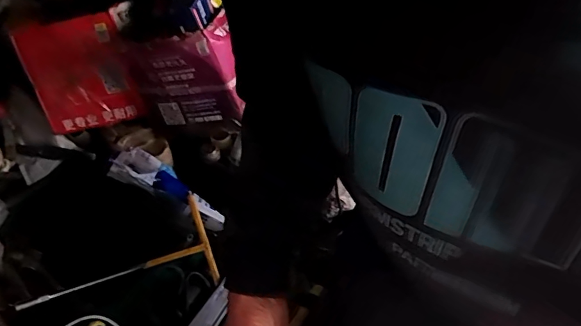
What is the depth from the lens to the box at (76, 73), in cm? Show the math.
Opposite edges: (58, 21), (97, 128)
True size parallel to the image plane ≈ 20.7 cm
Apparent size = √((97 - 58)² + (128 - 21)²) = 114 px
Focal length ≈ 470 px
Depth = focal length × true size / apparent size = 470 × 20.7 / 114 = 85.3 cm
